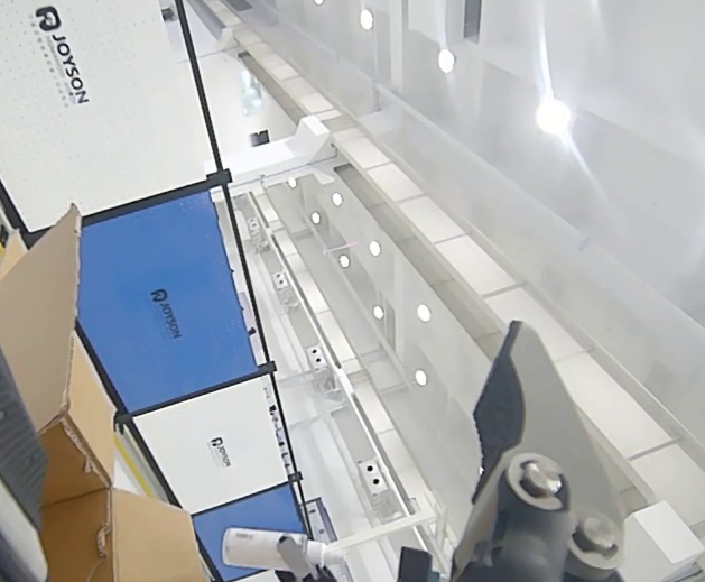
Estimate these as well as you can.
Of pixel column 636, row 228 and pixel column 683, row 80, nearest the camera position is pixel column 683, row 80.
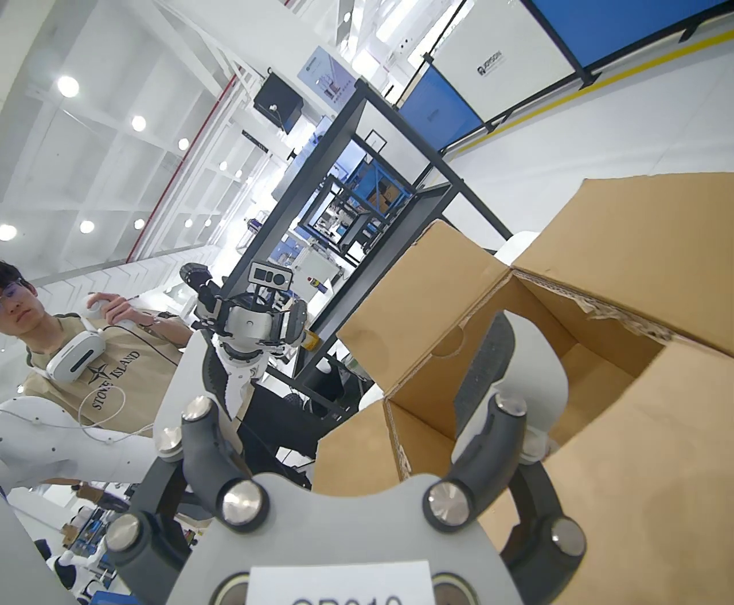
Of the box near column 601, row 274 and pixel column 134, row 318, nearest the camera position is the box near column 601, row 274.
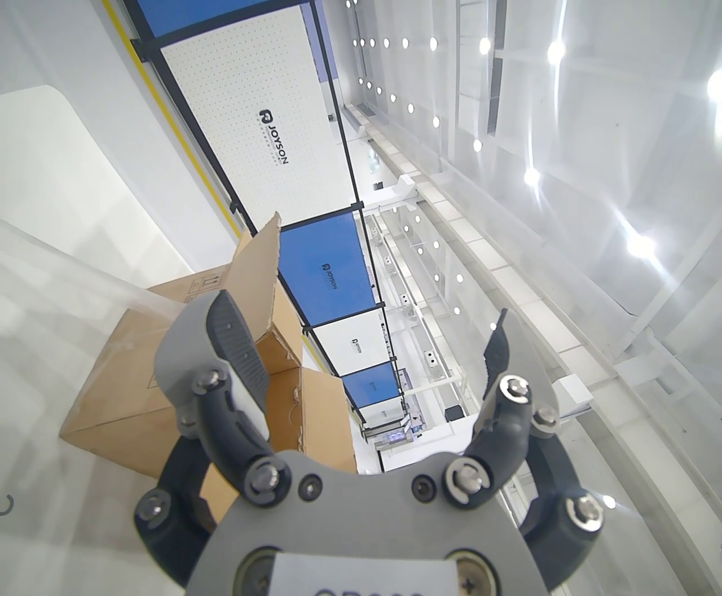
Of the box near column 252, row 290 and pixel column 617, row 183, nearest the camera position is the box near column 252, row 290.
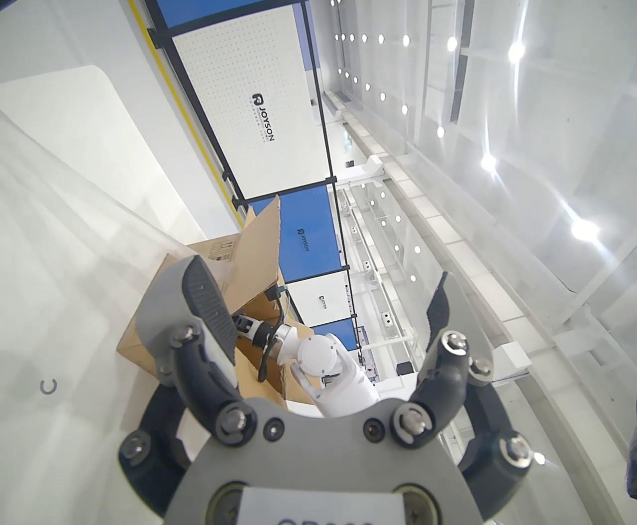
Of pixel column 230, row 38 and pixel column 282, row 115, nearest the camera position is pixel column 230, row 38.
